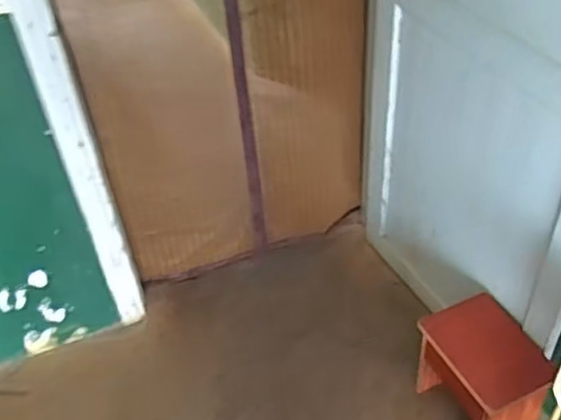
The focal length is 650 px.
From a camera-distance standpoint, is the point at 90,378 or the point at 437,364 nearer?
the point at 437,364

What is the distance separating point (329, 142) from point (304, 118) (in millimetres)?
144

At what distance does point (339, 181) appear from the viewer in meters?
2.893

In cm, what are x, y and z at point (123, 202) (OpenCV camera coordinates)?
(-43.1, -1.7, 188.5)

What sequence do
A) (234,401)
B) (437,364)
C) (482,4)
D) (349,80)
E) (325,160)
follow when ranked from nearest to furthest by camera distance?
(482,4) < (437,364) < (234,401) < (349,80) < (325,160)

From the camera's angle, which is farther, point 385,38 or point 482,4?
point 385,38

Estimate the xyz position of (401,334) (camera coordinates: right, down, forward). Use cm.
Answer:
(39.3, 40.3, 205.8)

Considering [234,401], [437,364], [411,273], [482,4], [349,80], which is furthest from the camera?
[349,80]

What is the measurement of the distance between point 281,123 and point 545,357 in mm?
1663

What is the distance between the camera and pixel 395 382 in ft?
5.664

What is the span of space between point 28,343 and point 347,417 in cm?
89.7

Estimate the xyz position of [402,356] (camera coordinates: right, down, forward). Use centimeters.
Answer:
(39.4, 47.3, 204.5)

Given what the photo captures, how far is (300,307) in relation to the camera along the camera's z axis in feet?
7.005

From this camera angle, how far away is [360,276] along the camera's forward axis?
212.0cm

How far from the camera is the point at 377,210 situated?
1995mm

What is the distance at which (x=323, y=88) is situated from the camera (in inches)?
105.66

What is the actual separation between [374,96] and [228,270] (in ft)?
2.312

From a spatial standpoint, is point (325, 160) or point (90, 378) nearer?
point (90, 378)

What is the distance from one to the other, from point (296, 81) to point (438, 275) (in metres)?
1.238

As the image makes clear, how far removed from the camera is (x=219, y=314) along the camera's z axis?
2061 mm

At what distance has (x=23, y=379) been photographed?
1.812m

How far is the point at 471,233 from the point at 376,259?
20.90 inches

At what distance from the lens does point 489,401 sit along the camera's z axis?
138.4 cm
